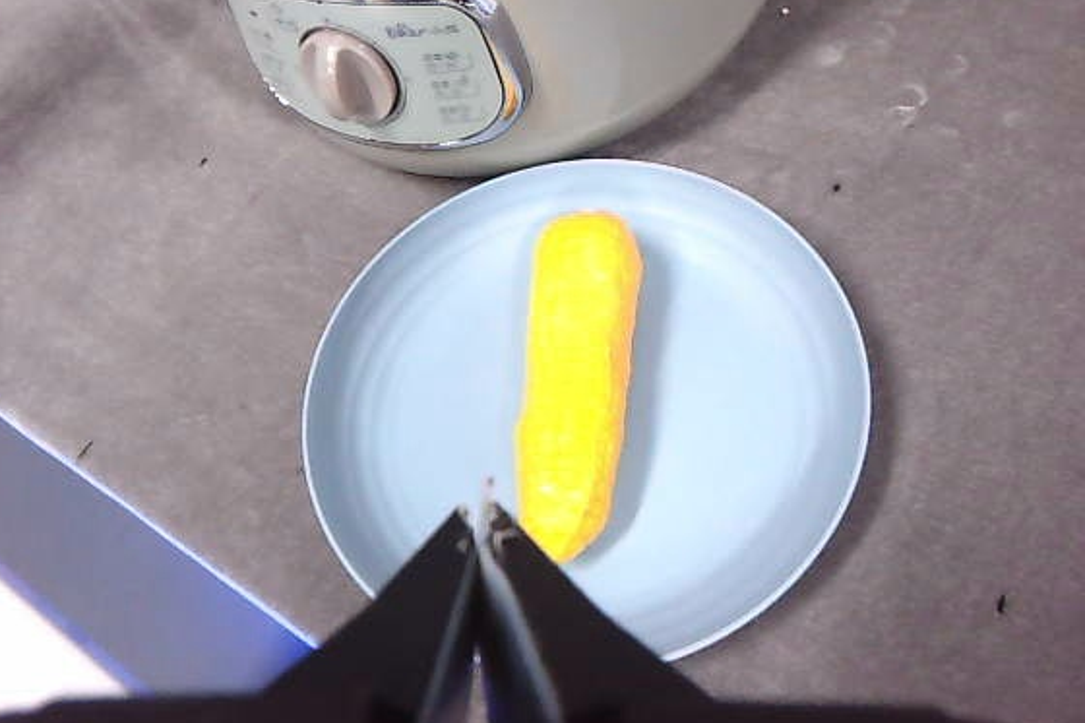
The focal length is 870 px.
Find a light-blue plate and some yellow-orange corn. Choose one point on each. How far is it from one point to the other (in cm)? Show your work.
Light-blue plate: at (758, 384), depth: about 31.4 cm
Yellow-orange corn: at (582, 377), depth: about 29.8 cm
Gap across the image: about 6.5 cm
Depth gap = 31.4 - 29.8 = 1.6 cm
Straight-line distance = sqrt(gap across the image^2 + depth gap^2) = sqrt(6.5^2 + 1.6^2) = 6.7 cm
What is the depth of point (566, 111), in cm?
33.8
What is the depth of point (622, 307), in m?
0.315
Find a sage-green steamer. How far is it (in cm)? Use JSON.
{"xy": [642, 16], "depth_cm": 31.5}
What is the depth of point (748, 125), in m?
0.375
